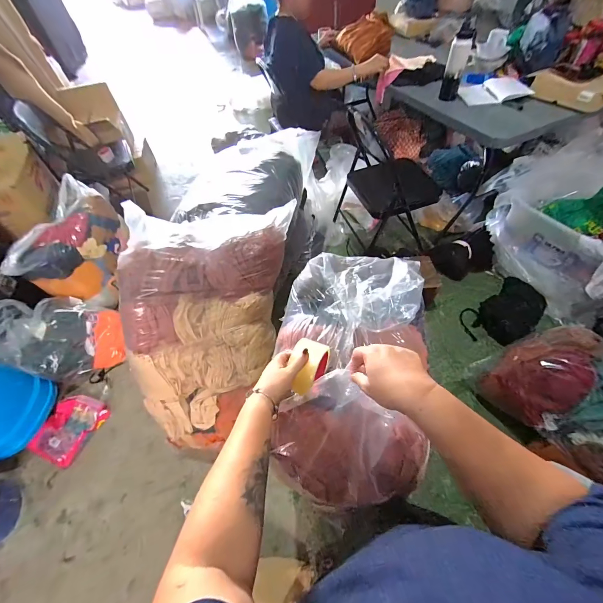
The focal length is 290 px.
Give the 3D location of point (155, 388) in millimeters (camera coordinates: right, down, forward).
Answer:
(-510, 303, 1020)

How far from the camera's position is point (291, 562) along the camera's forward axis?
3.285ft

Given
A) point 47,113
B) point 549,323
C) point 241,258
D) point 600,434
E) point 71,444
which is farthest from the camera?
point 47,113

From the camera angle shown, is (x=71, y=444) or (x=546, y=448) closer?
(x=546, y=448)

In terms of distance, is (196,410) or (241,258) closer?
(241,258)

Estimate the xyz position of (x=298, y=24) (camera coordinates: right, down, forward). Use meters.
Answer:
(-0.017, -1.458, 1.534)

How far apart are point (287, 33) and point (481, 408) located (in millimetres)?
2128

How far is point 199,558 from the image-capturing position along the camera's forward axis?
25.6 centimetres

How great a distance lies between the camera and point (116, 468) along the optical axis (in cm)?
125.5

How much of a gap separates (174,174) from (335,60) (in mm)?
1513

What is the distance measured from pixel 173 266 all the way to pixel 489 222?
172.2 cm

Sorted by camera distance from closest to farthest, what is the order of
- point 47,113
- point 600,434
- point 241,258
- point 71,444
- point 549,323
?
point 241,258
point 600,434
point 71,444
point 549,323
point 47,113

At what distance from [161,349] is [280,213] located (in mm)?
607

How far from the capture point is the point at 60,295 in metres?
1.486

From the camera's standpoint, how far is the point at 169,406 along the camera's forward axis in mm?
1043

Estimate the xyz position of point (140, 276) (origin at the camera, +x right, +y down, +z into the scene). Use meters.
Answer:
(-0.518, -0.081, 0.938)

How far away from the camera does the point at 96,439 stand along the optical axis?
1309 millimetres

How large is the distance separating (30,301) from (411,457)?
1753mm

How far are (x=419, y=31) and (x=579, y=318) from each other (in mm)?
2138

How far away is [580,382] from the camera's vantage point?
1.008 metres

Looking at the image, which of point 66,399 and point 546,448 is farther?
point 66,399

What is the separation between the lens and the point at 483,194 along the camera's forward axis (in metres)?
1.783

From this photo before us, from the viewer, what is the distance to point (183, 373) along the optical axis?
1.018 m
